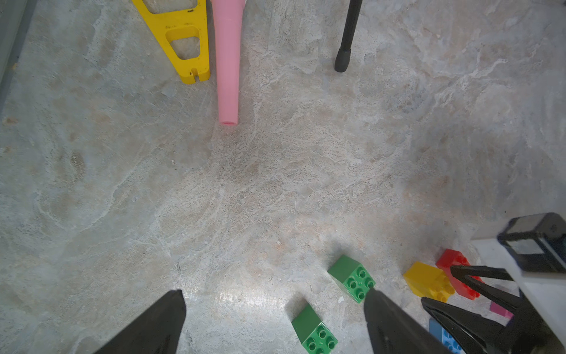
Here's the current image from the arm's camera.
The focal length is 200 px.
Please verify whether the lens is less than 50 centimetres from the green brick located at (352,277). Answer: yes
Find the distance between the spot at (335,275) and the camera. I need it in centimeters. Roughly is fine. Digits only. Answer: 24
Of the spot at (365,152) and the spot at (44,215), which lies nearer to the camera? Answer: spot at (44,215)
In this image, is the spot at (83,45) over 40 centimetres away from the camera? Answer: no
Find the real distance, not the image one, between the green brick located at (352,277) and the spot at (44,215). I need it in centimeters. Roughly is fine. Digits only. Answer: 33
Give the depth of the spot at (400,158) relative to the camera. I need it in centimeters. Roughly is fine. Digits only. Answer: 29
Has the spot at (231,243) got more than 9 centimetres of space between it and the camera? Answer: yes
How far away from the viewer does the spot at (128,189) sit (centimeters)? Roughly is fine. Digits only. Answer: 22
